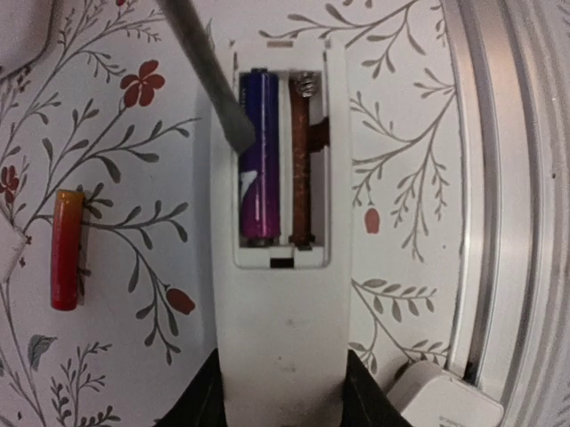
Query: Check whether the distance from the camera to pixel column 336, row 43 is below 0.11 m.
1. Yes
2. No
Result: 1
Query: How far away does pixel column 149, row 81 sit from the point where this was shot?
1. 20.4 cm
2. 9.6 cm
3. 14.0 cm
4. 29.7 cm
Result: 2
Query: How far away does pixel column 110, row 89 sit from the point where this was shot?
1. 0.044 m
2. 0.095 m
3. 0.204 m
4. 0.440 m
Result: 2
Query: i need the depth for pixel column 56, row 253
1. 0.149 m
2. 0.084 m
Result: 2
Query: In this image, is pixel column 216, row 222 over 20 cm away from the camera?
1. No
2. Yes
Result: 1
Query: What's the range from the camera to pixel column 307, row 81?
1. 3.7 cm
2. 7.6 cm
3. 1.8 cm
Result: 2
